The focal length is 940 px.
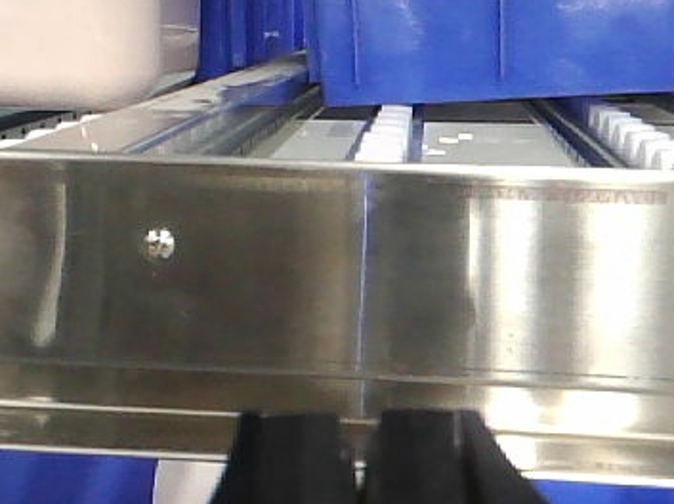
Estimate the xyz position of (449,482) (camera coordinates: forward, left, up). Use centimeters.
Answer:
(10.1, -1.2, -2.4)

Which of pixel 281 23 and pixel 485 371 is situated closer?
pixel 485 371

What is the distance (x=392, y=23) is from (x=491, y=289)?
0.399 meters

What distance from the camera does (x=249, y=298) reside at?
0.950ft

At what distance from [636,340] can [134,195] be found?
15.5cm

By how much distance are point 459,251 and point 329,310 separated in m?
0.043

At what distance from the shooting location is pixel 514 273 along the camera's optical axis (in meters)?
0.280

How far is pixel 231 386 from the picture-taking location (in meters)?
0.297

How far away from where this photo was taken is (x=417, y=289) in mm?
284

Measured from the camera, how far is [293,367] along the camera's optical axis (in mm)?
293

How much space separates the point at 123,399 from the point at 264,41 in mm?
682

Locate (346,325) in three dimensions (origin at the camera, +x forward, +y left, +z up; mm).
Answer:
(288, -3, -22)

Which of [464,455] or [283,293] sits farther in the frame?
[283,293]

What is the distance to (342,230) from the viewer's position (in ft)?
0.920

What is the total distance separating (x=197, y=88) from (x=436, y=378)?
0.415 metres

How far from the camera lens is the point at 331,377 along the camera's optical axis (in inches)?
11.50

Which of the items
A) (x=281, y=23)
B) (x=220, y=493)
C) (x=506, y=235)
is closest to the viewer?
(x=220, y=493)

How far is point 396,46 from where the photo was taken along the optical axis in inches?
25.56

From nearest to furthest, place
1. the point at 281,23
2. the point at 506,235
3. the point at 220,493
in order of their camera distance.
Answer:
1. the point at 220,493
2. the point at 506,235
3. the point at 281,23

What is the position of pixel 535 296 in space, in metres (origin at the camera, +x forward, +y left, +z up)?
(0.281, -0.059, -0.013)

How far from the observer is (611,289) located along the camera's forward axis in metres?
0.277

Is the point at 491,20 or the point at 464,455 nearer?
the point at 464,455
